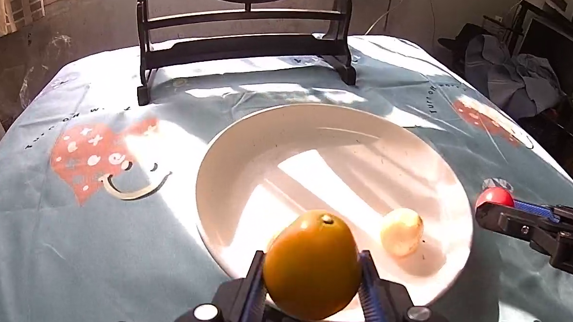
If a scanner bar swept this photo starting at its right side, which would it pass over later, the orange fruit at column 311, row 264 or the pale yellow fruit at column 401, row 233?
The orange fruit
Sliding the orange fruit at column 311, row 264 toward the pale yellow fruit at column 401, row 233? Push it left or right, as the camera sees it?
Right
